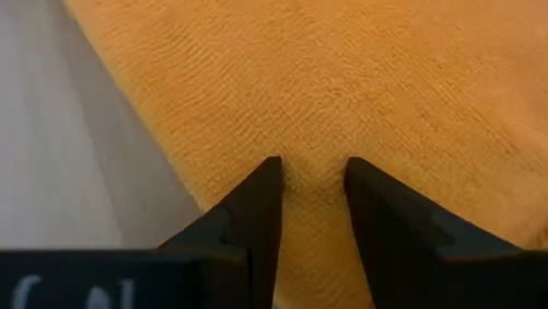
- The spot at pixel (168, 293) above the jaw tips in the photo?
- no
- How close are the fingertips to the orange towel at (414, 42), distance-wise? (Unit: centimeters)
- 5 cm
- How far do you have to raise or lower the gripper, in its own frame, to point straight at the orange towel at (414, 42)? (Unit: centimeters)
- 4 cm up
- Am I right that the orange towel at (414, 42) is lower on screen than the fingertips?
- no
